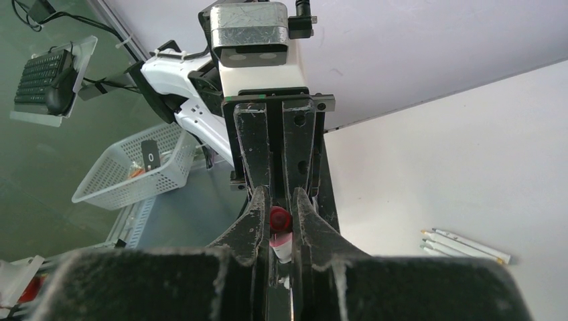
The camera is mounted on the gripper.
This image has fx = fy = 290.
**Question:** If an object sitting exactly at the photo's centre swapped places with the white basket at (107, 190), which way would that object move, right or left?
**Answer:** Left

**Question:** The white basket at (107, 190) would end up on which side, left or right, if the picture were turned through 360°?
**Answer:** Left

